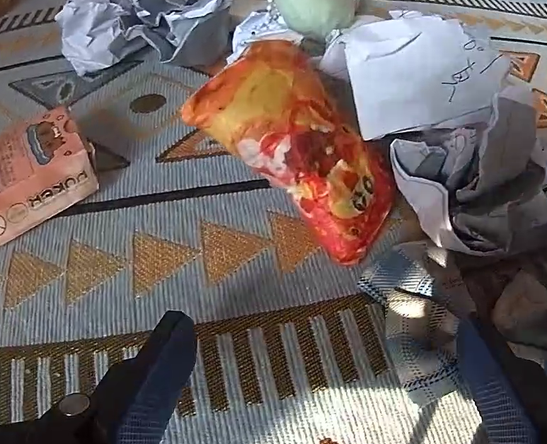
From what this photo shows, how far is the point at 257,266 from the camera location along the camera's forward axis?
0.510ft

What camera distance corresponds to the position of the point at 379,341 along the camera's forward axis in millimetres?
139

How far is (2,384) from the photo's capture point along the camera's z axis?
119 mm

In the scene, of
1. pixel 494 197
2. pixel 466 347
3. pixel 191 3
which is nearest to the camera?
pixel 466 347

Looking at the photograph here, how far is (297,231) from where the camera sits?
0.166 metres

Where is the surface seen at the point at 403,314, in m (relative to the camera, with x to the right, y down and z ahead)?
(0.040, 0.029, 0.130)

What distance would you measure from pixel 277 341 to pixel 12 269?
0.104 meters

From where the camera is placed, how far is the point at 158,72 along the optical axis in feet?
0.741

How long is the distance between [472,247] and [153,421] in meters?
0.111

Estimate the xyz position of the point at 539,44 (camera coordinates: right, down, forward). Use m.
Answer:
(0.224, -0.151, 0.298)

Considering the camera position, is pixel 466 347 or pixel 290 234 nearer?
pixel 466 347

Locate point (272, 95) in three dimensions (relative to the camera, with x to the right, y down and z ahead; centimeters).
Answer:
(-0.1, -3.9, 13.3)

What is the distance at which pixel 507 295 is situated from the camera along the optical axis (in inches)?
5.74

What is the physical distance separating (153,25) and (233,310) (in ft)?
0.488

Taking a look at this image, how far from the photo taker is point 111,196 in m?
0.171

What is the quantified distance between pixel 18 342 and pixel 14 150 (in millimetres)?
77

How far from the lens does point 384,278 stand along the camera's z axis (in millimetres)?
143

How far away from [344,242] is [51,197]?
0.114 m

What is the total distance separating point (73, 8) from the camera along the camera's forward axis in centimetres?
19.0

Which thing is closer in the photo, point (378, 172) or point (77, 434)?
point (77, 434)

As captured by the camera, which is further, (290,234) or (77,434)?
(290,234)

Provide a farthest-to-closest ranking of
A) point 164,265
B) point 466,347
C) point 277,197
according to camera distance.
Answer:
point 277,197
point 164,265
point 466,347

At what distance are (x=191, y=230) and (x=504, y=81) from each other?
12.7 cm
